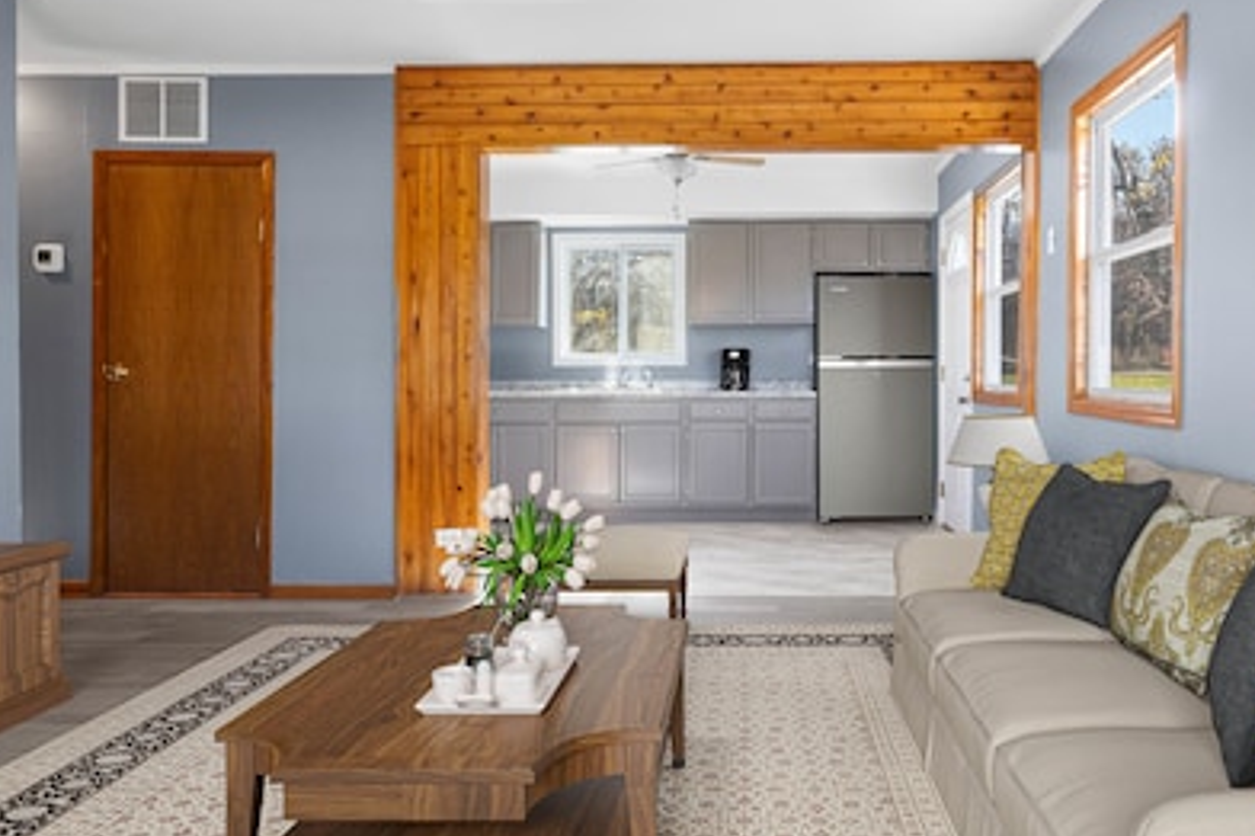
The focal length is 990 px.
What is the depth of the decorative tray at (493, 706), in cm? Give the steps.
Endpoints: (414, 711), (578, 662)
True size ~ 35.9 cm
Apparent size = sqrt((578 - 414)**2 + (711 - 662)**2) = 171 px
Distance = focal length * true size / apparent size = 990 * 35.9 / 171 = 207.8 cm
